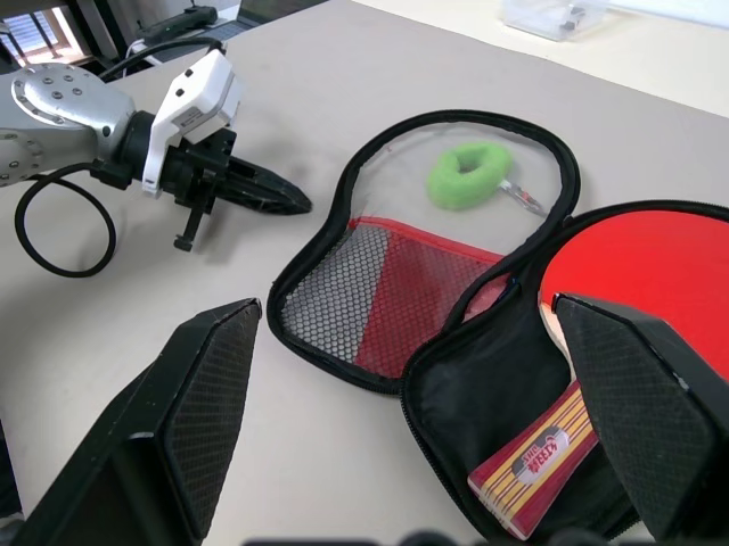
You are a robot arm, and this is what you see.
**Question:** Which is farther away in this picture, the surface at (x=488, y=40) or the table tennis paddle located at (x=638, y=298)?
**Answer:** The surface at (x=488, y=40) is more distant.

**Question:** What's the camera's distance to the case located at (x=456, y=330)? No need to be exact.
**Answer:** Around 263 mm.

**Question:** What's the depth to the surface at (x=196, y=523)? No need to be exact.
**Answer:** I'd say 69 mm.

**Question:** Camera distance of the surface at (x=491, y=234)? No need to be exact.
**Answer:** 322 mm or so.

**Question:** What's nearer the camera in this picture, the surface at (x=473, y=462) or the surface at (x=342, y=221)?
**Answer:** The surface at (x=473, y=462) is closest.

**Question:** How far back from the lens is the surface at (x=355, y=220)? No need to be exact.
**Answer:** Close to 347 mm.

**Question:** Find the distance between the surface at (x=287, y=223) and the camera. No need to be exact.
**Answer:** About 353 mm from the camera.

